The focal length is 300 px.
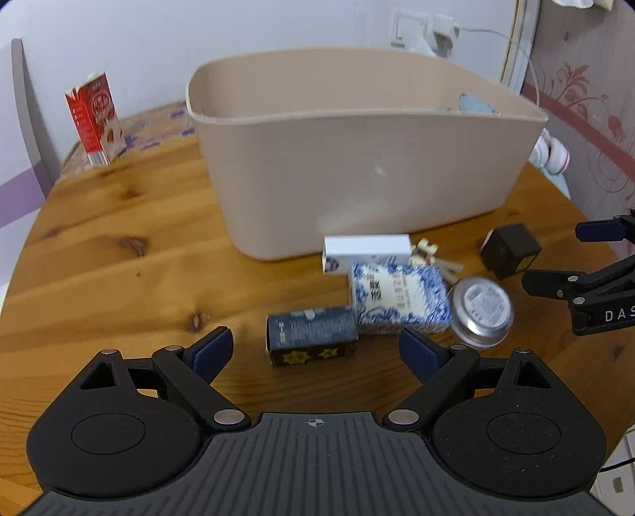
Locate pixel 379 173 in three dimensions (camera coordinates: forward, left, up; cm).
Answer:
(16.4, -3.6, 5.1)

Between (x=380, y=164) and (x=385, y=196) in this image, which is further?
(x=385, y=196)

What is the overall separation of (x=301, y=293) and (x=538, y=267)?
0.22 meters

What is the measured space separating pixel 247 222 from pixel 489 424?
164 mm

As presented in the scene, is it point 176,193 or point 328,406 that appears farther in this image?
point 176,193

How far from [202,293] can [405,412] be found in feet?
0.57

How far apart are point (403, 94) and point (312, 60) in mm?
128

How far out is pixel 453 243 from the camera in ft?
0.78

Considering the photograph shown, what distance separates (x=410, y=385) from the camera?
16.2 cm

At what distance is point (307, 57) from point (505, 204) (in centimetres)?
27.3

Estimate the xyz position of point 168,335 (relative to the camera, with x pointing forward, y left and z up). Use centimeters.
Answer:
(17.9, 10.1, -5.1)

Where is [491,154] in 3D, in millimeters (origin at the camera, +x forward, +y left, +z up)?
(179, -127, 77)

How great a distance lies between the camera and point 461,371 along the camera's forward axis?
78 mm

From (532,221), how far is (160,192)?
411 mm

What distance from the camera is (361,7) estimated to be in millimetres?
431

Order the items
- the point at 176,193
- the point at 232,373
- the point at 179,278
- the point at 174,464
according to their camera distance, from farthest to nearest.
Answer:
1. the point at 176,193
2. the point at 179,278
3. the point at 232,373
4. the point at 174,464

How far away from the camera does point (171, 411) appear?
0.190 feet

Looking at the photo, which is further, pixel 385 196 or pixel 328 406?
pixel 385 196

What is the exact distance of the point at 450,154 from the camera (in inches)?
6.54

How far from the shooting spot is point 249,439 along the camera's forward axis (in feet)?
0.17

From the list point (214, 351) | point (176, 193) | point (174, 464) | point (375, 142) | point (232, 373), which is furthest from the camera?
point (176, 193)

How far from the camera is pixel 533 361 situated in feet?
0.24

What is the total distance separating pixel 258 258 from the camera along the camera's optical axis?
21.0 centimetres
